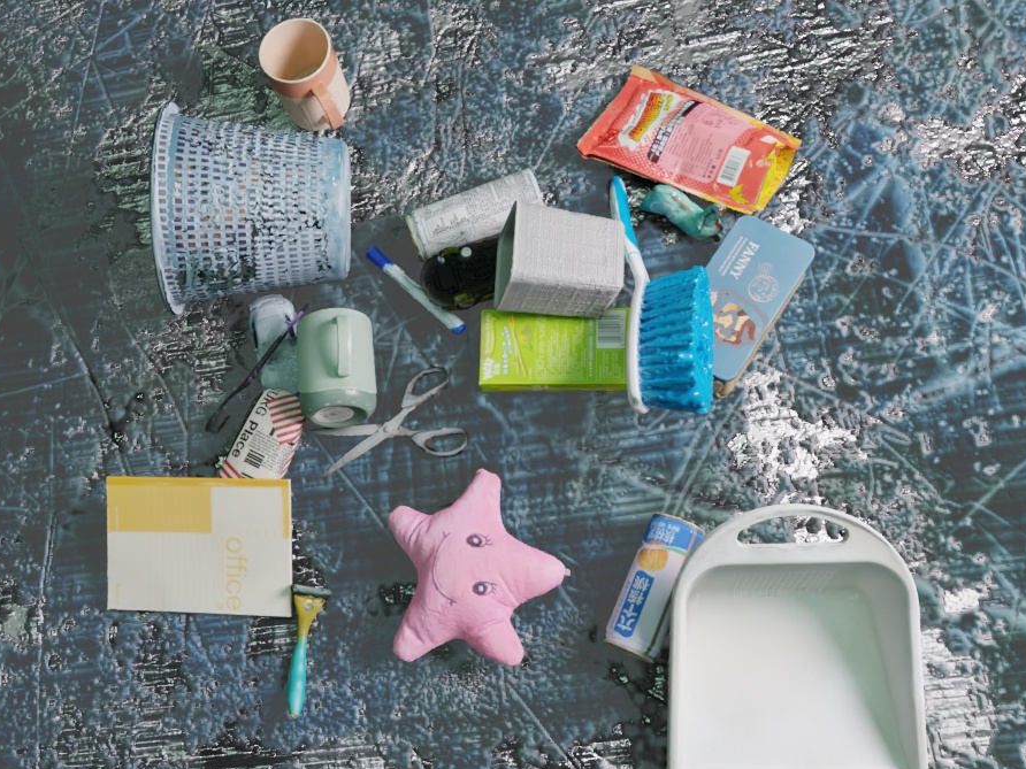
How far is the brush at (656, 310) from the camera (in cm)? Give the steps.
Opposite edges: (618, 177), (641, 413)
Actual size across the view ≈ 23.6 cm
Size in pixels = √((641 - 618)² + (413 - 177)²) = 237 px
Focal length ≈ 1060 px
Distance from the camera = focal length × actual size / size in pixels = 1060 × 23.6 / 237 = 105.6 cm
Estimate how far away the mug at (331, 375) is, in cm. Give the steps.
Opposite edges: (337, 307), (337, 427)
Actual size across the view ≈ 12.5 cm
Size in pixels = 427 - 307 = 120 px
Distance from the camera = focal length × actual size / size in pixels = 1060 × 12.5 / 120 = 110.4 cm
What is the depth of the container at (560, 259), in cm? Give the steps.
Opposite edges: (497, 259), (625, 259)
Actual size across the view ≈ 12.9 cm
Size in pixels = 625 - 497 = 128 px
Distance from the camera = focal length × actual size / size in pixels = 1060 × 12.9 / 128 = 106.8 cm
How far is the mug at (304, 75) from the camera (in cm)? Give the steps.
Opposite edges: (283, 21), (325, 130)
Actual size across the view ≈ 13.4 cm
Size in pixels = √((325 - 283)² + (130 - 21)²) = 117 px
Distance from the camera = focal length × actual size / size in pixels = 1060 × 13.4 / 117 = 121.4 cm
